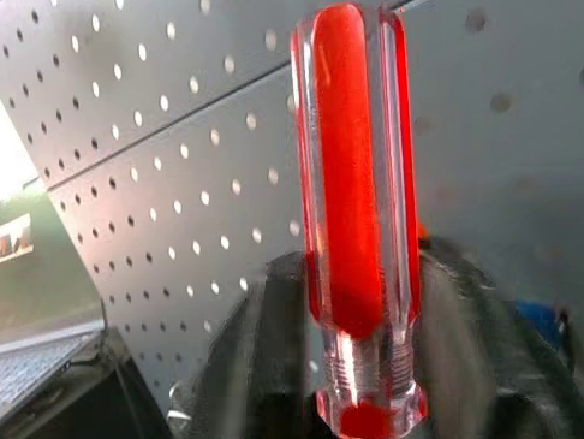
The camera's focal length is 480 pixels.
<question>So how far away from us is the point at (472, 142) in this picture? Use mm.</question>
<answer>Close to 149 millimeters.</answer>
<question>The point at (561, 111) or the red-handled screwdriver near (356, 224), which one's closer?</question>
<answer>That would be the red-handled screwdriver near (356, 224).</answer>
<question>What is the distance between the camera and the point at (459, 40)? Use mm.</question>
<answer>About 141 millimeters.</answer>
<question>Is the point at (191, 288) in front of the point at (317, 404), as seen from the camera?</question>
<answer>no</answer>
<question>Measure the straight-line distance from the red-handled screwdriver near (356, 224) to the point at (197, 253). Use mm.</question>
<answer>It's about 181 millimeters.</answer>
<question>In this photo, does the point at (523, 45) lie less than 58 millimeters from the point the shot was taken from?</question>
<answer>no</answer>
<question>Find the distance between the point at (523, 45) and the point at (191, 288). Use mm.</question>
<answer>Looks like 208 millimeters.</answer>
